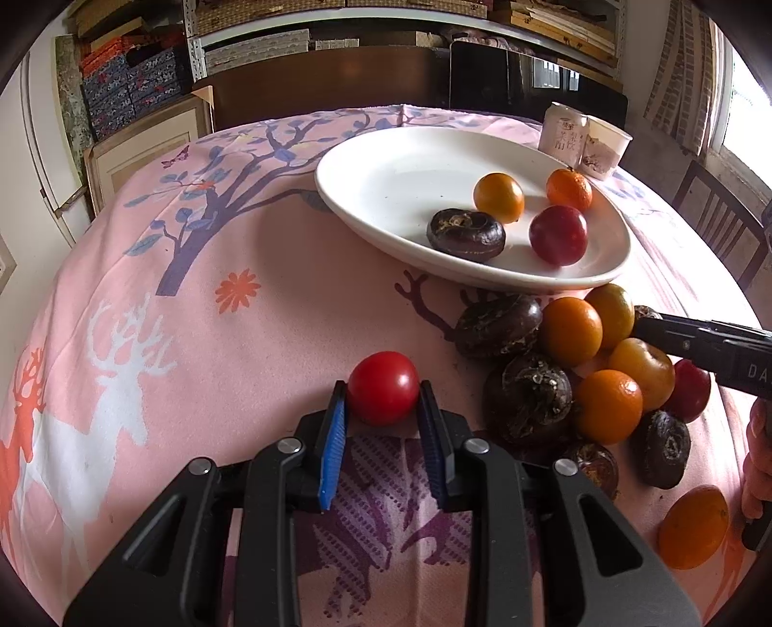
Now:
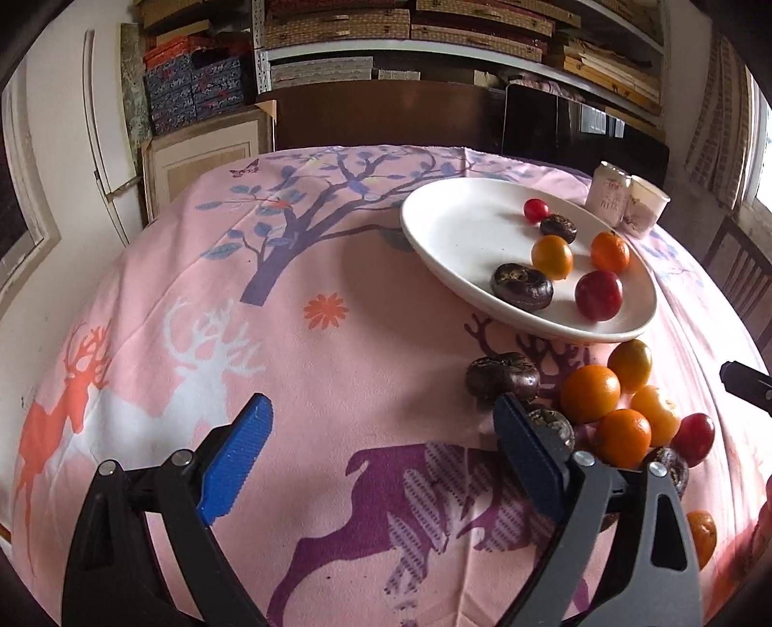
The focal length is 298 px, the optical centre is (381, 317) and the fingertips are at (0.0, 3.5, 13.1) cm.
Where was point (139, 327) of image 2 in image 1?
[68, 340]
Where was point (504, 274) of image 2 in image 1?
[442, 222]
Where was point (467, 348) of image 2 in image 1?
[399, 313]
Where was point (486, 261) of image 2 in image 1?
[421, 211]
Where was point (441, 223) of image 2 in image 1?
[367, 176]
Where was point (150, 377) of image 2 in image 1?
[78, 392]
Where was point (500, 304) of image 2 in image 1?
[436, 256]
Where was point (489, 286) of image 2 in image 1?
[426, 238]
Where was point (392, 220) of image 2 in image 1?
[316, 181]
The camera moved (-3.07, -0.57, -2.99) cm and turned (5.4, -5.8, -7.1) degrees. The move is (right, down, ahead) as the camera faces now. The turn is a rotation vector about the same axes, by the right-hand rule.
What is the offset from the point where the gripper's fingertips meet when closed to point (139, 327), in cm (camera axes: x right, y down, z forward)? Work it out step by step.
Same point in image 1: (68, 340)
Lens distortion: too large to triangulate
Estimated depth ≈ 18.2 cm
Right of the camera ≈ -19.7 cm
Down from the camera ≈ 0.8 cm
From the fingertips = (right, down, depth) − fingertips = (-19.7, 0.8, 18.2) − (0.0, 3.5, 13.1) = (-19.7, -2.7, 5.1) cm
If I closed now, would that point be between the fingertips? no
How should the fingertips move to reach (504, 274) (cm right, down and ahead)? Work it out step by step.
Same point in image 1: (442, 222)
Lens distortion: too large to triangulate
Estimated depth ≈ 19.7 cm
Right of the camera ≈ 8.7 cm
Down from the camera ≈ -3.1 cm
From the fingertips = (right, down, depth) − fingertips = (8.7, -3.1, 19.7) − (0.0, 3.5, 13.1) = (8.7, -6.6, 6.6) cm
If I closed now, would that point be between the fingertips? no
